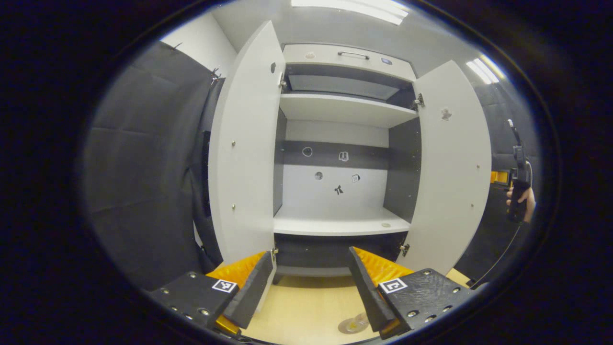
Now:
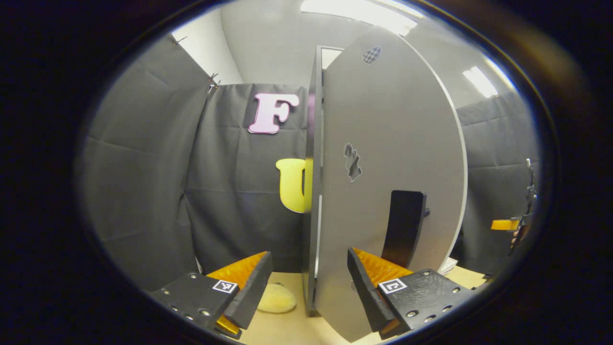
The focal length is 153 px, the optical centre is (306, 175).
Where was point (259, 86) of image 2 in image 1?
hidden
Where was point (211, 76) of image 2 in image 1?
[213, 71]
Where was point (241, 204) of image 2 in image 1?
hidden
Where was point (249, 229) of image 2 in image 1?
hidden
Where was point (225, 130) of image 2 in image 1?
hidden
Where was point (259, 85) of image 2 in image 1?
hidden
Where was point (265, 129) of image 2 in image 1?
hidden
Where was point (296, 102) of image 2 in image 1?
hidden
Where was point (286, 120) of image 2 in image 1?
hidden
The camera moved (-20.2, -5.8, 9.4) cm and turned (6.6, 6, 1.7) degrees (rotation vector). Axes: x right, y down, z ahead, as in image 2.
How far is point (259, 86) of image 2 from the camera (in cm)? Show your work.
Same point in image 1: hidden, so can't triangulate
Depth ≈ 84.3 cm
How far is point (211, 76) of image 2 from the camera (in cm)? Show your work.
Same point in image 1: (213, 71)
Lens distortion: too large to triangulate
Depth ≈ 77.3 cm
